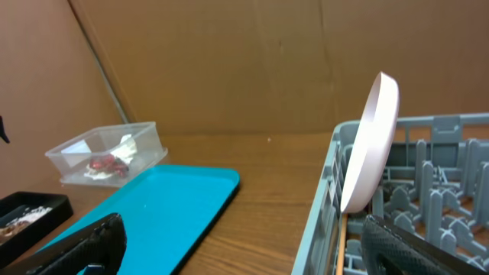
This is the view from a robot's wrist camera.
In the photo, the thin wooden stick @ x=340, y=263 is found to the right of the gripper.
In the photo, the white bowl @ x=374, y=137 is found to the right of the gripper.
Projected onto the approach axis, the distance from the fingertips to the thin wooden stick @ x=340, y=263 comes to 12 cm.
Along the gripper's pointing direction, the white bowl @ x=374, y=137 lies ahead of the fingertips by 15 cm.
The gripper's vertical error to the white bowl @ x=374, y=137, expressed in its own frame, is 3 cm down.
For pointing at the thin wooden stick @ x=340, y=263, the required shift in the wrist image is down.
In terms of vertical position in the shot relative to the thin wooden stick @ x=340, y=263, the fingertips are further up.
